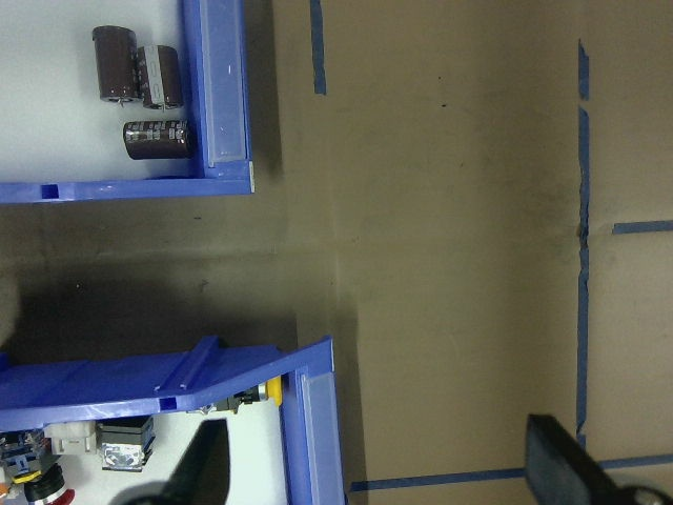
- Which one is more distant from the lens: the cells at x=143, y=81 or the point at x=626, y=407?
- the point at x=626, y=407
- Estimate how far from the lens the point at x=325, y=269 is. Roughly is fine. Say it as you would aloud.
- four hundred forty-five millimetres
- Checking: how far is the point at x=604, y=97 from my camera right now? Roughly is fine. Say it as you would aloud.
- four hundred forty millimetres
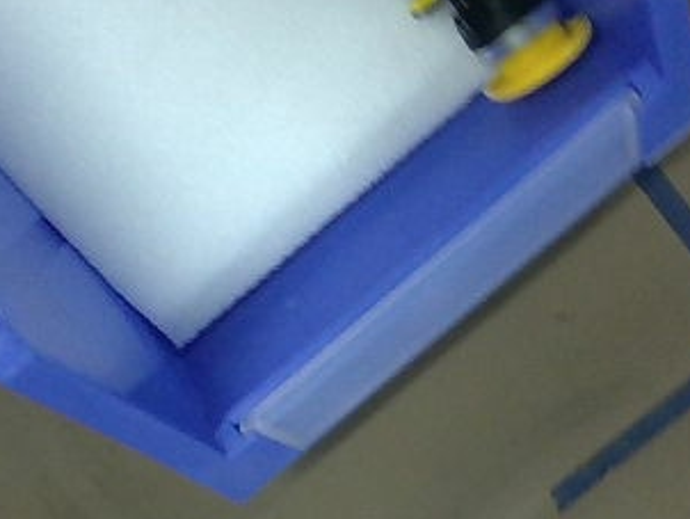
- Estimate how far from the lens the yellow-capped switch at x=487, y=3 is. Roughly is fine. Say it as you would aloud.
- three hundred twenty-four millimetres
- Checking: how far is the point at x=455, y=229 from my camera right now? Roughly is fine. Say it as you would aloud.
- three hundred seventeen millimetres
